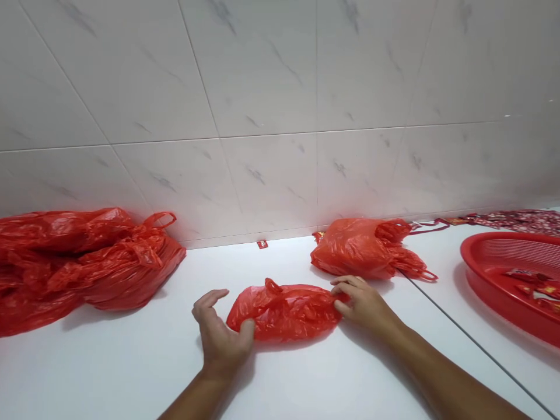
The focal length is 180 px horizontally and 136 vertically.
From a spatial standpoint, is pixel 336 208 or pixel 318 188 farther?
pixel 336 208

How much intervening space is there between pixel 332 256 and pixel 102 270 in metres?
0.497

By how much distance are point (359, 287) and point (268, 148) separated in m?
0.476

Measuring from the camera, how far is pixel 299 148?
1.637 ft

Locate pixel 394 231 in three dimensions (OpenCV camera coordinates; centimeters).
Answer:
(33.7, 8.5, 52.0)

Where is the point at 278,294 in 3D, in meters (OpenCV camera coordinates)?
(-0.001, 0.207, 0.340)

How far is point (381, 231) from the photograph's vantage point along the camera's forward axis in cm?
51.2

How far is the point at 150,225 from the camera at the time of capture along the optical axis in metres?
0.568

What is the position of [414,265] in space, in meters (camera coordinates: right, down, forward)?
(0.346, 0.189, 0.450)

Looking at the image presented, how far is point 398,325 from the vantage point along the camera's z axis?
28.8 centimetres

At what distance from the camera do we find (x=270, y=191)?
1.873 feet

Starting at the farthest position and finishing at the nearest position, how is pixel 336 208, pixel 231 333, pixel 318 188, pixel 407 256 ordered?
1. pixel 336 208
2. pixel 318 188
3. pixel 407 256
4. pixel 231 333

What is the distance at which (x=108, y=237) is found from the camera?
0.517 m

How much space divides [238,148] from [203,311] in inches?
18.27

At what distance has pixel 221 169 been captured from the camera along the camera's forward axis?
518 millimetres

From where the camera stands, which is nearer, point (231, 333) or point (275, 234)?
point (231, 333)

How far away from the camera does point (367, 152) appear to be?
52.3 centimetres

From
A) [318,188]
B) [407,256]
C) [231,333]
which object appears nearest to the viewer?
[231,333]

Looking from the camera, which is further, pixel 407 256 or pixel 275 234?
pixel 275 234

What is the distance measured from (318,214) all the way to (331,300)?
0.362 meters

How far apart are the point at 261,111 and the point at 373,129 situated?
30.8cm

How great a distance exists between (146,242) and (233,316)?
12.57 inches

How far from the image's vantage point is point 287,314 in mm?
369
